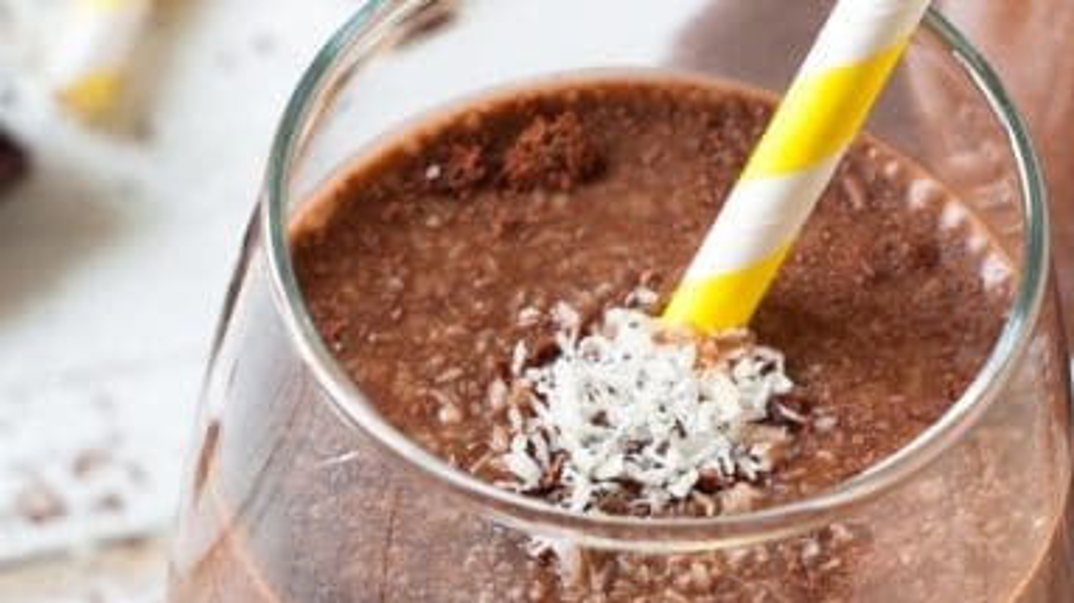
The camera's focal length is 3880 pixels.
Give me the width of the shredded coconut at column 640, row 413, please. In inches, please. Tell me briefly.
About 0.9 inches across.
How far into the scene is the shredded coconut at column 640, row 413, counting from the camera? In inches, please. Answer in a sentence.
The shredded coconut at column 640, row 413 sits about 11.7 inches away.
